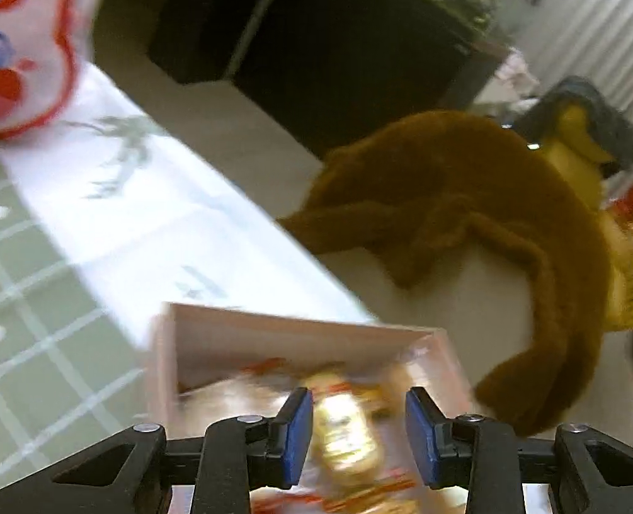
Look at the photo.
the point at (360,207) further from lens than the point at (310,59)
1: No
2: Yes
1
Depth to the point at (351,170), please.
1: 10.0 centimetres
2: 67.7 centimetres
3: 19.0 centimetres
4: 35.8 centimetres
2
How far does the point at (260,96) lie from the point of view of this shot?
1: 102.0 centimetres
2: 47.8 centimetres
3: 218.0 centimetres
3
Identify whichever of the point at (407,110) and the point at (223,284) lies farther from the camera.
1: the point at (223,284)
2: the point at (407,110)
2
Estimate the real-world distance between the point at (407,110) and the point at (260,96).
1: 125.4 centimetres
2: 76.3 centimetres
2
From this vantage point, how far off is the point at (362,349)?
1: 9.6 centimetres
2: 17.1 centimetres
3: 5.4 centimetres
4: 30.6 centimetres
4
